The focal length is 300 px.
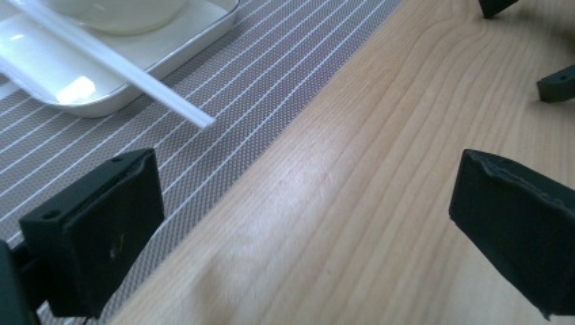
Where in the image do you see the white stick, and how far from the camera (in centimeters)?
[128, 77], 16.2 centimeters

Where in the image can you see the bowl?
(115, 11)

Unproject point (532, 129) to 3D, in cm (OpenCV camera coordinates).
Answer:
(15.4, -2.1, 18.4)

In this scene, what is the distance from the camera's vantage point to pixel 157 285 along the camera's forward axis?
0.129 metres

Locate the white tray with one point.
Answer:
[136, 61]

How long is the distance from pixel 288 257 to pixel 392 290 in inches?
1.93

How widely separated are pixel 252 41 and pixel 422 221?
6.58 inches

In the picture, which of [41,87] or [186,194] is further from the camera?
[41,87]

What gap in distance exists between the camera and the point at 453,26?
23.9cm

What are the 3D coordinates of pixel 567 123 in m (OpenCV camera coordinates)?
(0.179, -0.025, 0.187)

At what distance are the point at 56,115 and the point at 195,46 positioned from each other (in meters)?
0.094

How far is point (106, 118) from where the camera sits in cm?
17.5

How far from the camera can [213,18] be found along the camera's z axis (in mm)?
225

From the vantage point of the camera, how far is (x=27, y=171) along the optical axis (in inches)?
6.10

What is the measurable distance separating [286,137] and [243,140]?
25mm

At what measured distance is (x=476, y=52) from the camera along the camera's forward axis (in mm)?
223

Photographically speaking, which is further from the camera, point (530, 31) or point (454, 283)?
point (530, 31)

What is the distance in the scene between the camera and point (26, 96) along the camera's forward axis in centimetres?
18.2

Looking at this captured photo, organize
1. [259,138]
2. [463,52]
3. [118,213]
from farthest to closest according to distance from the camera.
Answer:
[463,52]
[259,138]
[118,213]

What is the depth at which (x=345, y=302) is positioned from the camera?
12.8 cm
